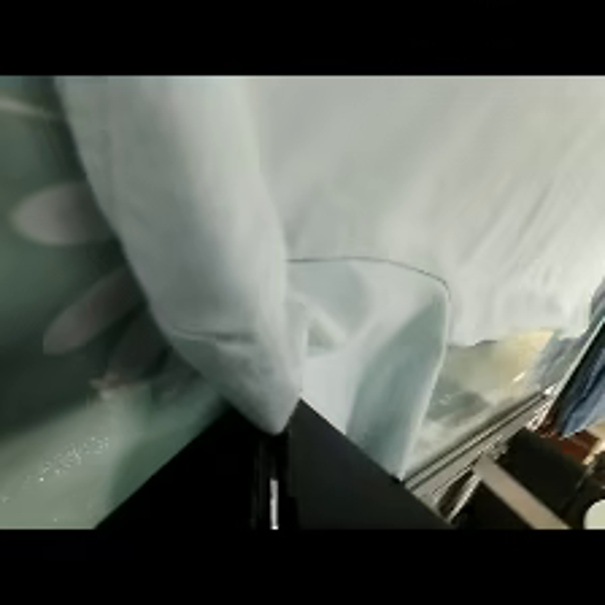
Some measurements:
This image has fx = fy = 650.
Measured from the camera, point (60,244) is 11.5 cm away.
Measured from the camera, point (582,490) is 58.5 cm away.
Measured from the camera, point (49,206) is 10.9 cm away.
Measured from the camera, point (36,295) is 11.7 cm away.
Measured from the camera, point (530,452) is 61.6 cm away.
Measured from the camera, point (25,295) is 11.6 cm away.
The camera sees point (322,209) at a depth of 17.5 cm.
